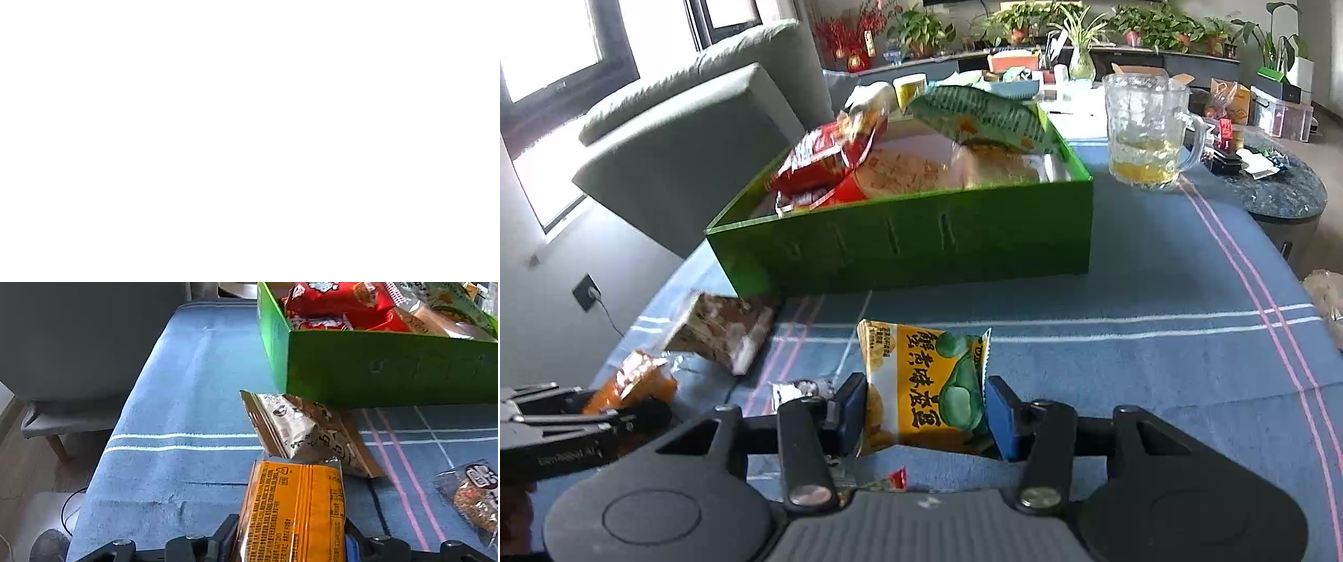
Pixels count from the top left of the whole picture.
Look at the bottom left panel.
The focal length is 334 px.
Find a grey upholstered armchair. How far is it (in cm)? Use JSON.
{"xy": [64, 295], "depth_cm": 44.4}
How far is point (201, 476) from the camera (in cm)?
20.6
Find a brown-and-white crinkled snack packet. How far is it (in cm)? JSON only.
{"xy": [307, 428], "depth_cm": 18.6}
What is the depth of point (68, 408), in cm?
76.2
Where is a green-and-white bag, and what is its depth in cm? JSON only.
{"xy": [435, 286], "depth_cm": 30.4}
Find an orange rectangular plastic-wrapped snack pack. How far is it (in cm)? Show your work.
Location: (294, 521)
Edges: (240, 519), (344, 527)
Span in pixels = sqrt((344 - 240)^2 + (527 - 519)^2) = 104 px
Physical span: about 4.1 cm
Depth = focal length * physical span / span in pixels = 334 * 4.1 / 104 = 13.2 cm
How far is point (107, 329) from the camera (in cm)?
55.6
